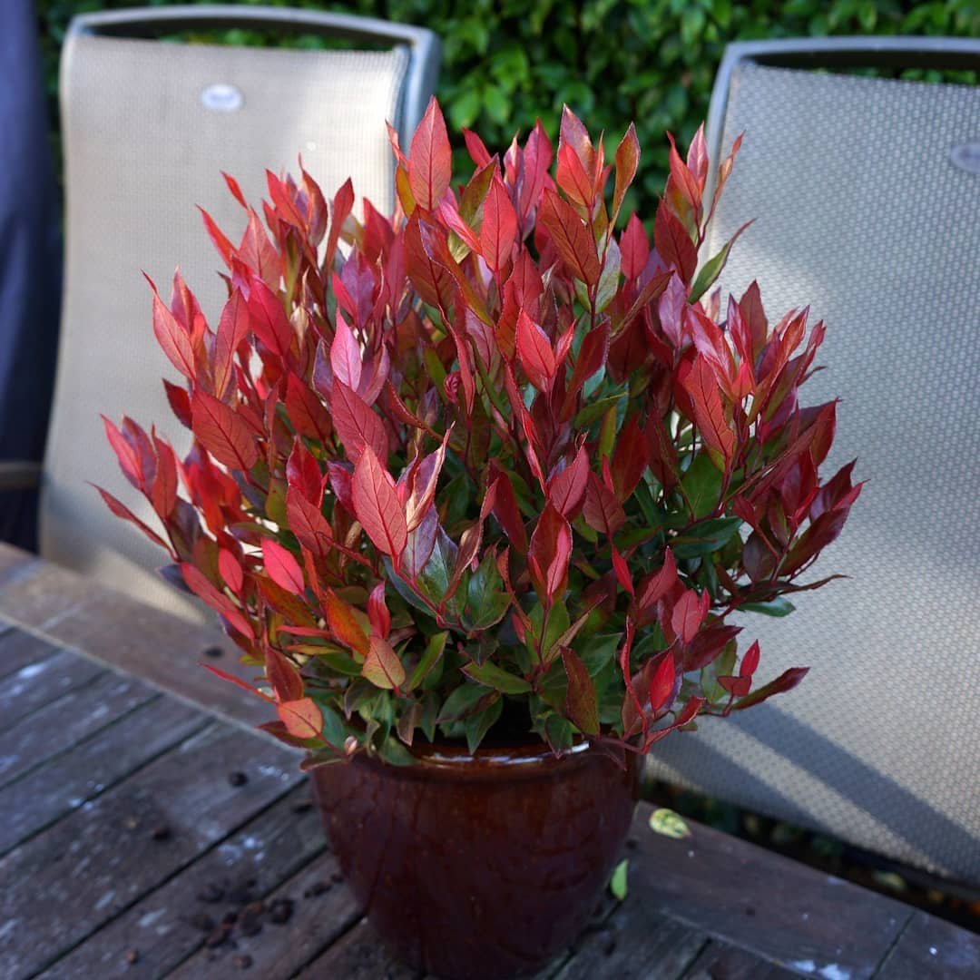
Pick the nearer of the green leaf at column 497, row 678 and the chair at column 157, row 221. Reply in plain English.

The green leaf, by the look of it.

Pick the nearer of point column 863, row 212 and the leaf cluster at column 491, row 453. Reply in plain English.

The leaf cluster at column 491, row 453, by the look of it.

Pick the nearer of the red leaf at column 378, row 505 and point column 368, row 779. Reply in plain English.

The red leaf at column 378, row 505, by the look of it.

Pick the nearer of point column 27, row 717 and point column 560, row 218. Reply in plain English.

Point column 560, row 218, by the look of it.

